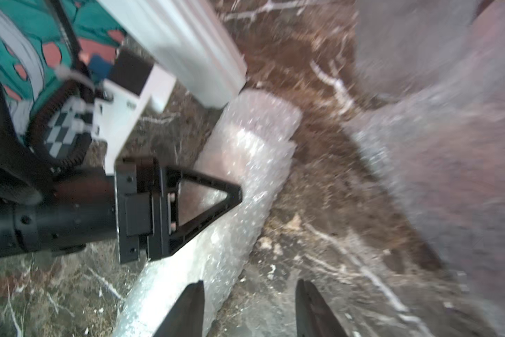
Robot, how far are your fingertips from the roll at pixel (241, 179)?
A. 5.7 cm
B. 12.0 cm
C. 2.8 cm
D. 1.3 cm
B
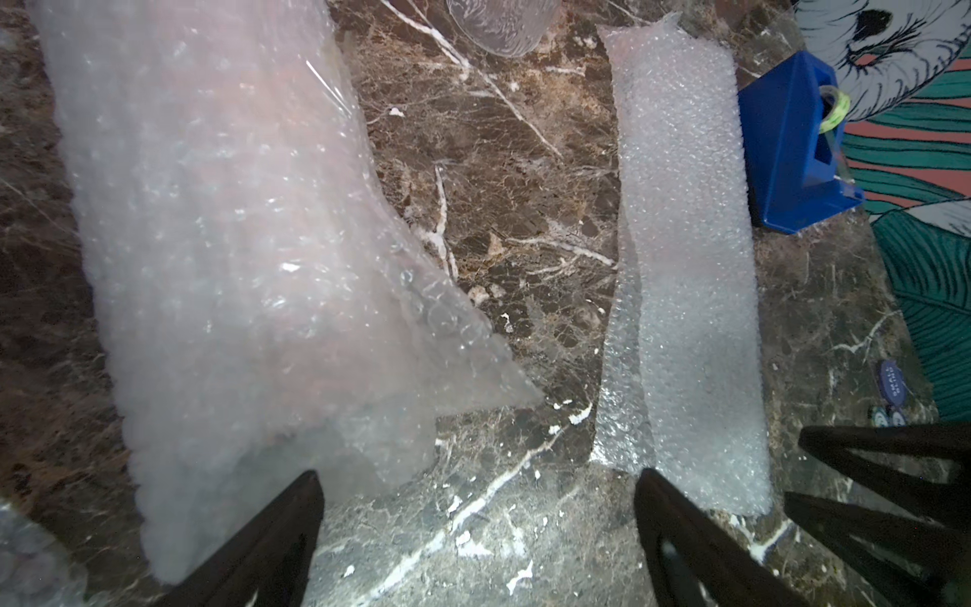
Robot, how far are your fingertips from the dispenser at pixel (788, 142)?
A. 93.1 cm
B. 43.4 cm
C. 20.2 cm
B
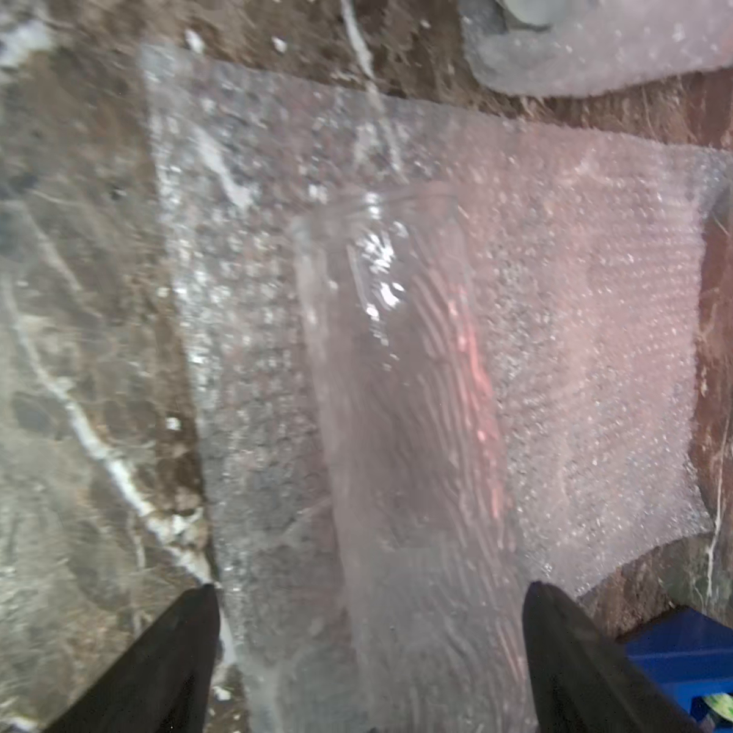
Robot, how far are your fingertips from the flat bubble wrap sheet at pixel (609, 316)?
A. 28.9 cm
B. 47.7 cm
A
